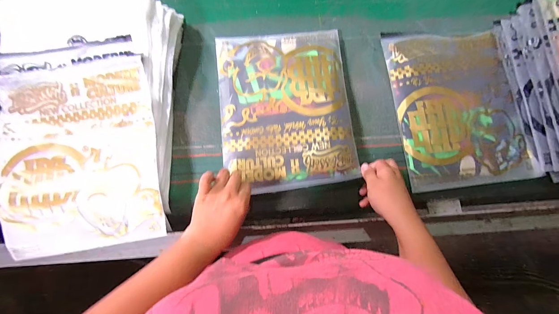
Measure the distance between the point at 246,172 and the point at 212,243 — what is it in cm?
13.4

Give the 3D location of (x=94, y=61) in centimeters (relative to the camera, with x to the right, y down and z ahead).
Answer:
(-32.8, -17.0, 45.5)

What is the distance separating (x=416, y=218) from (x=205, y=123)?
1.260 ft

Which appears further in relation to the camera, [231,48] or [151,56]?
[231,48]

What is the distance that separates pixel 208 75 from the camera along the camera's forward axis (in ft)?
1.656

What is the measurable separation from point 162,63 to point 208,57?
92 millimetres

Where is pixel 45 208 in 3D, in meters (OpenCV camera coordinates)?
(-0.362, 0.079, 0.396)

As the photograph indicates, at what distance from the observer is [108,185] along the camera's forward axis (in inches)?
16.07

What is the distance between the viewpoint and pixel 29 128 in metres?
0.439

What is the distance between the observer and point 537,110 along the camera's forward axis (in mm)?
468

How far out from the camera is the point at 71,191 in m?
0.408

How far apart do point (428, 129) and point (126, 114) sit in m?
0.548

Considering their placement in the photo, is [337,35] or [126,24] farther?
[337,35]

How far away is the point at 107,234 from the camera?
406 mm

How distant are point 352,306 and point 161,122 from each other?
0.409 meters

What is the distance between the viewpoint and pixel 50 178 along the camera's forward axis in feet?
1.363

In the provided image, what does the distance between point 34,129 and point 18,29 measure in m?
0.185

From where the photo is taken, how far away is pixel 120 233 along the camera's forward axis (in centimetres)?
40.8

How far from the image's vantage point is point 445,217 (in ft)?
1.576

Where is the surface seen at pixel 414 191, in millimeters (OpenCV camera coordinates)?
(246, 64, 470)
